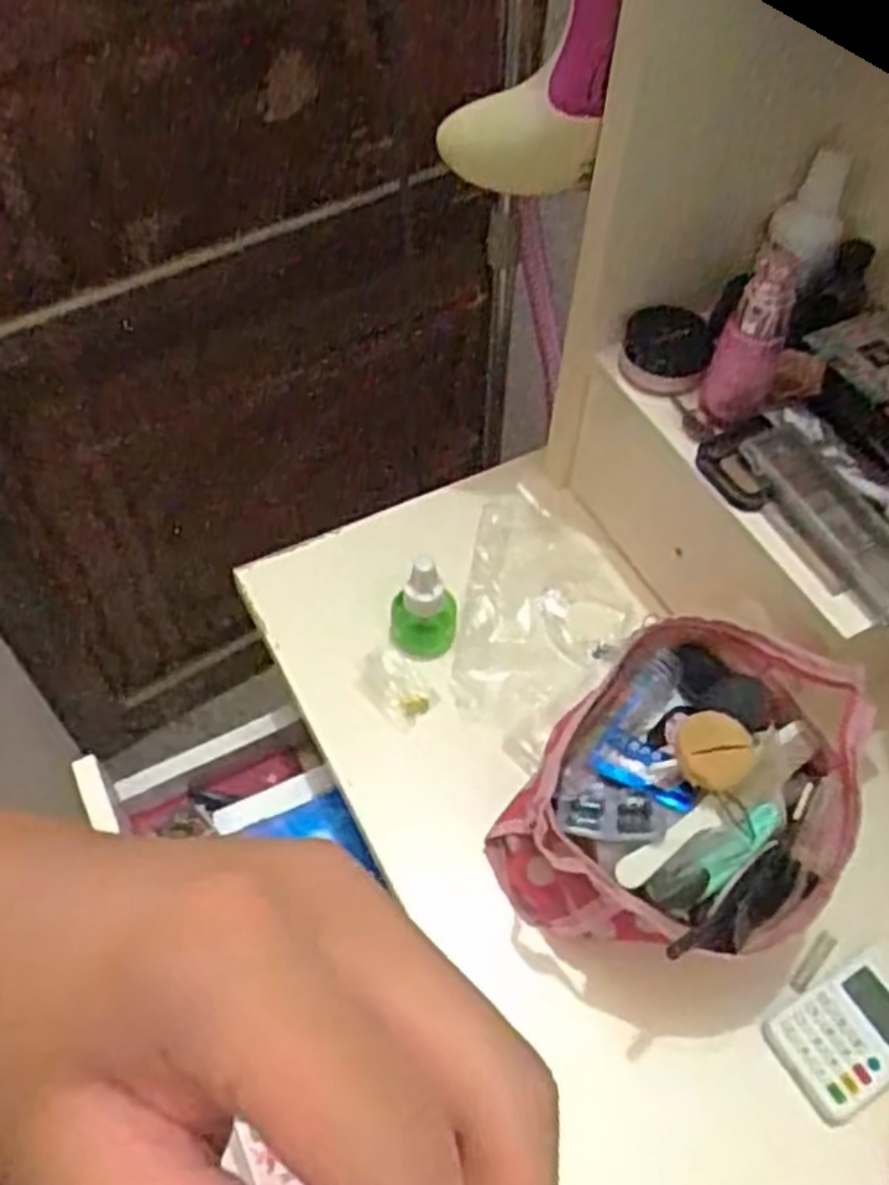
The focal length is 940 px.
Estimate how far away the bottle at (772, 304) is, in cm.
52.6
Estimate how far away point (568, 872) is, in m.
0.470
